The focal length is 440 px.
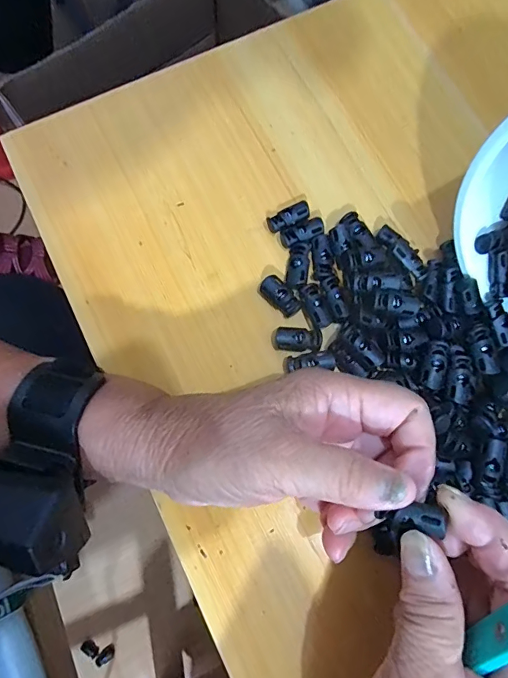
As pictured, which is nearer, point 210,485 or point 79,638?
point 210,485

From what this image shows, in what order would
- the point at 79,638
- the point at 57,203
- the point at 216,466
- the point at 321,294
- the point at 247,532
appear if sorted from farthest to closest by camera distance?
the point at 79,638 > the point at 57,203 > the point at 321,294 > the point at 247,532 > the point at 216,466

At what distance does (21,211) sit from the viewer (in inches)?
33.52

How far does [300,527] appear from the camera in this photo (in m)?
0.24

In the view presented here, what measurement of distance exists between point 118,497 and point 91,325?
541mm

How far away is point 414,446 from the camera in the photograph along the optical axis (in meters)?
0.19

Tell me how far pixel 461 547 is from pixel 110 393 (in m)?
0.17

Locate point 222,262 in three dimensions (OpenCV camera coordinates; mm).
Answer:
(-20, -49, 279)

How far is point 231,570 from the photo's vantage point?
0.24 metres

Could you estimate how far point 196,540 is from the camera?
240 millimetres

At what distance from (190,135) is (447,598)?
0.979 ft

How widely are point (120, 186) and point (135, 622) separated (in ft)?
2.18

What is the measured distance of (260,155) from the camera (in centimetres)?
29.6

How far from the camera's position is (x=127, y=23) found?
1.948 ft

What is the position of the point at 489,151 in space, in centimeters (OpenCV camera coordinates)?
(11.1, -8.8, 20.7)

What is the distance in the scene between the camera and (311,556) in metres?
0.24

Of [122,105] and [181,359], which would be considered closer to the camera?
[181,359]

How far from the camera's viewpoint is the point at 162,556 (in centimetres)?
69.4

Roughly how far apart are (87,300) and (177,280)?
5.6 cm

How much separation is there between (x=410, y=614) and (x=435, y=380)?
0.388 ft

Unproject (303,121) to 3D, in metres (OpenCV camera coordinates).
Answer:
(0.034, -0.151, 0.305)

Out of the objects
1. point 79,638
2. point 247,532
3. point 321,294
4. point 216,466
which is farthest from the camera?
point 79,638
